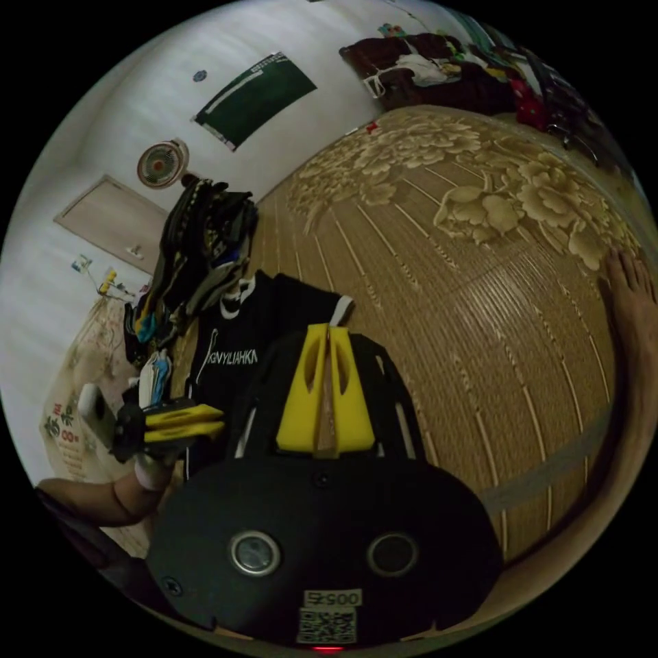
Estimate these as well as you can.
The camera is separated from the spot at [190, 240] by 52.7 cm.
Between the spot at [484, 415] and the spot at [373, 249], the one closer to the camera is the spot at [484, 415].
The spot at [299, 226] appears at a camera distance of 60.5 cm.
The segment joining the spot at [373, 249] and the spot at [451, 255] has a length of 16.7 cm.
From the lens, the spot at [450, 265] is about 28.4 cm away.
